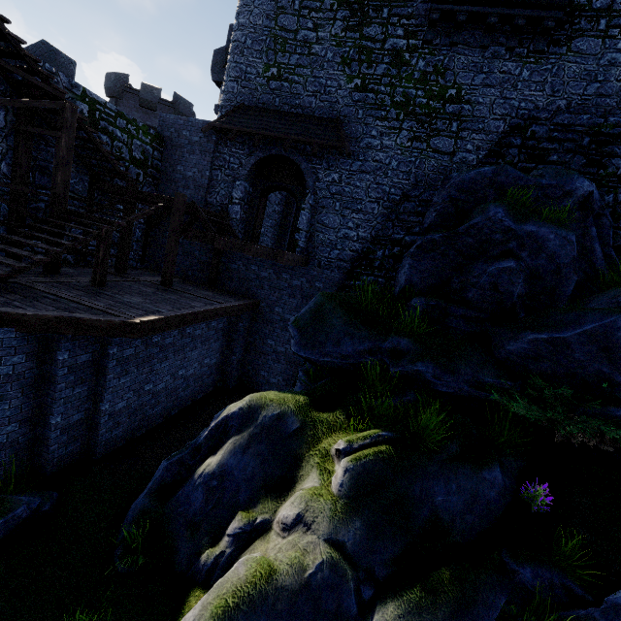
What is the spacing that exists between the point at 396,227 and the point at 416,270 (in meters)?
3.19

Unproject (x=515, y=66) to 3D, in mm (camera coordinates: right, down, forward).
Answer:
(7043, -8375, 10656)

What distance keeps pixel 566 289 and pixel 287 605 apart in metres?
8.84

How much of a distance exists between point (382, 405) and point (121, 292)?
26.5 feet

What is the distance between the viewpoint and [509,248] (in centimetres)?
782

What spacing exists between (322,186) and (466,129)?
218 inches

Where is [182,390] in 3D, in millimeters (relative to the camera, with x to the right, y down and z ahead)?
(-4501, 2824, 10953)

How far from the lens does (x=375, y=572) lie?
4.61 metres

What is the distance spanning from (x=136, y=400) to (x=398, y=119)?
42.9ft

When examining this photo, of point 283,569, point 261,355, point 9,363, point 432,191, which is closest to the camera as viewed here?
point 283,569

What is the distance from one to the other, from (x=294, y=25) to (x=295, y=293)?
1060 centimetres

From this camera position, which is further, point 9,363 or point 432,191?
point 432,191

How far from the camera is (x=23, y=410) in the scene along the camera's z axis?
21.3ft

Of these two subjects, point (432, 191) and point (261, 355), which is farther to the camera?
point (261, 355)

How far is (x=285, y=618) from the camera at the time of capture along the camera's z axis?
4.18 meters

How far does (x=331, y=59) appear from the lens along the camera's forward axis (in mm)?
12094

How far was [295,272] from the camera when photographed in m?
13.2

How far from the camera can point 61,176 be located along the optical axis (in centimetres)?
870

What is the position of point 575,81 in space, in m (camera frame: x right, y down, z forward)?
(8.80, -7.58, 10.30)

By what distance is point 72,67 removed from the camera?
13.1 metres

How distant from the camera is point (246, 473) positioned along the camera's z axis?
5.93 metres

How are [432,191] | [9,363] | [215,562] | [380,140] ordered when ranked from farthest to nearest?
1. [380,140]
2. [432,191]
3. [9,363]
4. [215,562]

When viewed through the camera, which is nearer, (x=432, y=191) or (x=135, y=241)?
(x=432, y=191)
